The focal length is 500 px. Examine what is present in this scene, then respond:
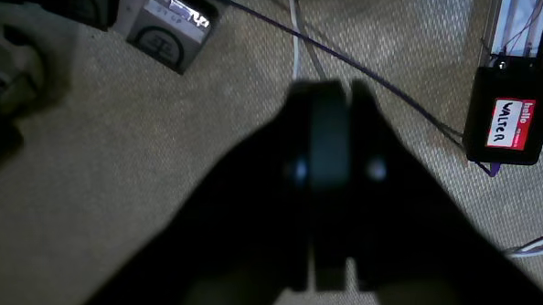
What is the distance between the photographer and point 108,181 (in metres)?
0.964

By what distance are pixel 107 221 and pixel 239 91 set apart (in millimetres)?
413

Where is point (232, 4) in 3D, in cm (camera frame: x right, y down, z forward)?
(-5.5, -22.0, 73.9)

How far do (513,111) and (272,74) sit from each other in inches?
14.15

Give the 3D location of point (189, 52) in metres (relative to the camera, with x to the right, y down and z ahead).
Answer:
(-0.118, -0.149, 0.749)

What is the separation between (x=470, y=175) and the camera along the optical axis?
0.850 m

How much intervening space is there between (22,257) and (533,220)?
1046mm

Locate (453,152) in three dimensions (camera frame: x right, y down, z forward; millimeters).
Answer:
(313, 1, 822)

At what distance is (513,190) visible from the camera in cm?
85.0

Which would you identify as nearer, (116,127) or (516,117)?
(516,117)

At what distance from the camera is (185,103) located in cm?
84.0

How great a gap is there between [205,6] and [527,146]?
49.6cm

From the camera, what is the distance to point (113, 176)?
0.956 meters

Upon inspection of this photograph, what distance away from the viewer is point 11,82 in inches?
31.45

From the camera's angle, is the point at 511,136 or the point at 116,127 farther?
the point at 116,127

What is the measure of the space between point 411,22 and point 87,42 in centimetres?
50.6

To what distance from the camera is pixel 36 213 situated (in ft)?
3.429

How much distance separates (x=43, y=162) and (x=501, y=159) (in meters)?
0.801

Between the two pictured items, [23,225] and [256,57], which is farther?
[23,225]

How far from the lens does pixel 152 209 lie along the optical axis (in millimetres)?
982

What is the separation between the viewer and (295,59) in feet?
2.492
